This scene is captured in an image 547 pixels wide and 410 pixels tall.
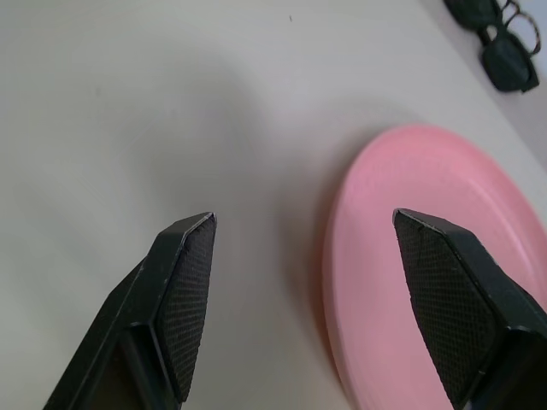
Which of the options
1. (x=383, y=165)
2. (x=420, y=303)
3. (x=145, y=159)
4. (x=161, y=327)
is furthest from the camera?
(x=383, y=165)

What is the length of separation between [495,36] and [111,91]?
39.9 centimetres

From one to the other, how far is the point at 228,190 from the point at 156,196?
0.104ft

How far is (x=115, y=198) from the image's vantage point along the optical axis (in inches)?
5.02

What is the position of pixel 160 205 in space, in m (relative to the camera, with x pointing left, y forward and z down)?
(0.043, 0.134, 0.000)

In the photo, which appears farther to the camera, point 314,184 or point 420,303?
point 314,184

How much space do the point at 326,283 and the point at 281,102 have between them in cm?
10.3

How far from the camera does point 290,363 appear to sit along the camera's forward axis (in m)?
0.13

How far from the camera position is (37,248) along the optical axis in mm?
109

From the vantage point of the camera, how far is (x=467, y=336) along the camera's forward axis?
66 mm

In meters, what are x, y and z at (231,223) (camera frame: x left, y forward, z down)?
(0.016, 0.145, 0.008)

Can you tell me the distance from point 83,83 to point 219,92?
0.201ft

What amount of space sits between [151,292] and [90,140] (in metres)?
0.09

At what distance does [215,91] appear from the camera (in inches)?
6.68

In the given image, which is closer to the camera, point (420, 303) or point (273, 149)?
point (420, 303)

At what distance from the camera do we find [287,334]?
0.450ft

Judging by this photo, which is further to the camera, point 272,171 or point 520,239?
point 520,239

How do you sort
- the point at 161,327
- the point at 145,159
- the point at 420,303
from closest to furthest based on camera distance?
the point at 161,327 → the point at 420,303 → the point at 145,159

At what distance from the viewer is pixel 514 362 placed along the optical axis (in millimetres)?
58

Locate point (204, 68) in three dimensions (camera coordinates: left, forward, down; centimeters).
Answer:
(3.3, 17.2, -7.0)

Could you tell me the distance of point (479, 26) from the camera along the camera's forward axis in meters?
0.36

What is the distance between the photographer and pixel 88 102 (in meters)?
0.14

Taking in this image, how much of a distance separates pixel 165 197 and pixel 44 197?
1.64 inches
